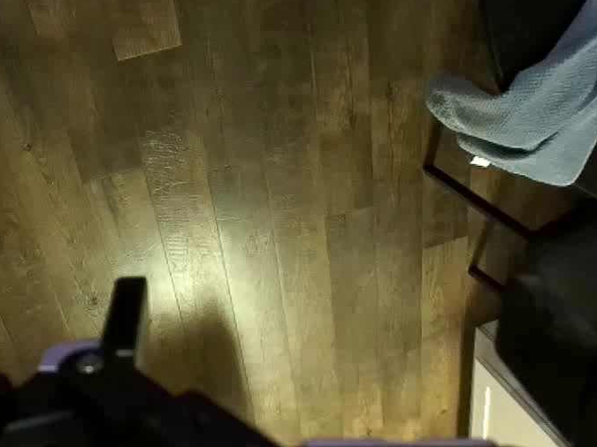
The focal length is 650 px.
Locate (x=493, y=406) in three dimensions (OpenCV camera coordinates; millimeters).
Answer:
(643, 618, 2268)

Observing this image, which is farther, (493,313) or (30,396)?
(493,313)

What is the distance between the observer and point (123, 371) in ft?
0.364

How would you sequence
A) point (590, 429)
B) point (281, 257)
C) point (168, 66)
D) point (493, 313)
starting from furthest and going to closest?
point (493, 313) > point (281, 257) > point (168, 66) > point (590, 429)

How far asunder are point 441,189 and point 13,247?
47.18 inches

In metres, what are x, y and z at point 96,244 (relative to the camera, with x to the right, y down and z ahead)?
(-0.513, 0.052, 1.599)

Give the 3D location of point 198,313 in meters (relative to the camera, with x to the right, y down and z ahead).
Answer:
(-0.287, 0.257, 1.830)

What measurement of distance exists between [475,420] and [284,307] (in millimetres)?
955

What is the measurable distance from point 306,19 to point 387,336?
1083 mm

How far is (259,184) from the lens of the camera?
5.593 ft

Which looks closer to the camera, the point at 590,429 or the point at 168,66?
the point at 590,429

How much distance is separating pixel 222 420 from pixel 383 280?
1967 mm

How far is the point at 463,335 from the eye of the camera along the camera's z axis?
7.549 ft

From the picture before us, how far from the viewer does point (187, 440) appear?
0.086 meters

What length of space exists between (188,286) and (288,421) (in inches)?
27.80

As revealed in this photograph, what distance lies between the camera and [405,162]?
6.095 feet

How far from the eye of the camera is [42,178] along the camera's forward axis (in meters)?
1.460

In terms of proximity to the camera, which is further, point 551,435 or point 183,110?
point 551,435

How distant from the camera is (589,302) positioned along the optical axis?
1.648m

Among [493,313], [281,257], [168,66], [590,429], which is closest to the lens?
[590,429]

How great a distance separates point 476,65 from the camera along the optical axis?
1.804 metres

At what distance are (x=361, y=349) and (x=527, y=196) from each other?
692 mm

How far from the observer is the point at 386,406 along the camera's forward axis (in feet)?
7.693
